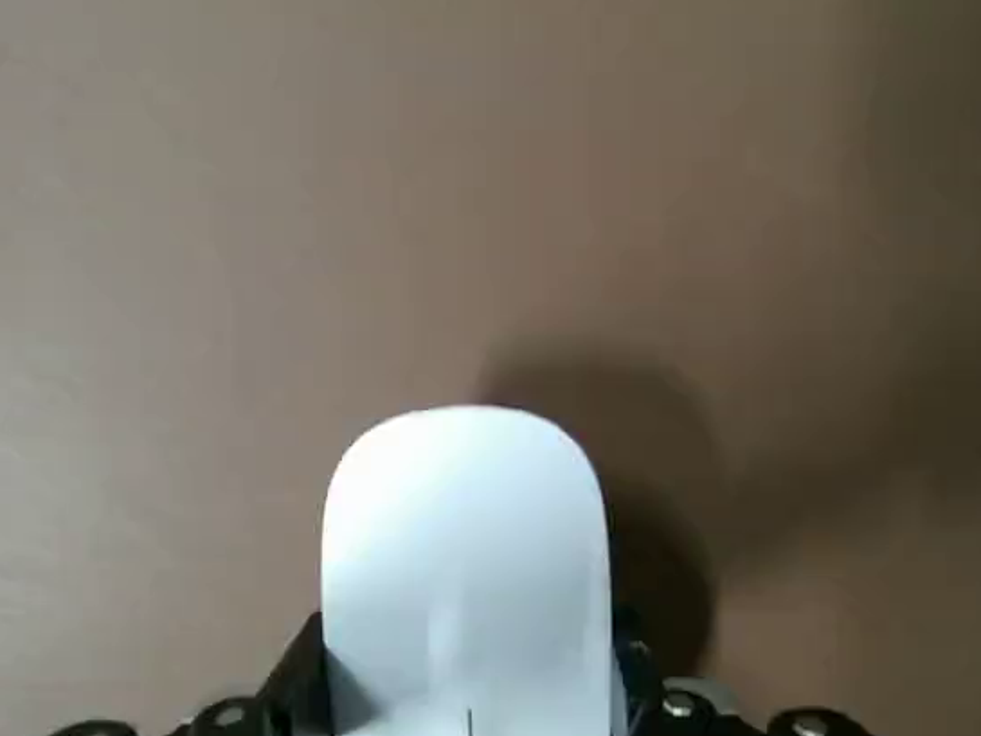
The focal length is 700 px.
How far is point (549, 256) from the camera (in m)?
0.169
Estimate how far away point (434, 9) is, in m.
0.160
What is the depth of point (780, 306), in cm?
17.1
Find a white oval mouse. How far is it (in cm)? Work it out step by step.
Pixel: (468, 573)
Opposite edges: (323, 620), (609, 610)
Span in the image = sqrt((609 - 323)**2 + (620 - 610)**2) = 286 px
Actual span ~ 5.8 cm
Depth = focal length * actual span / span in the image = 700 * 5.8 / 286 = 14.2 cm
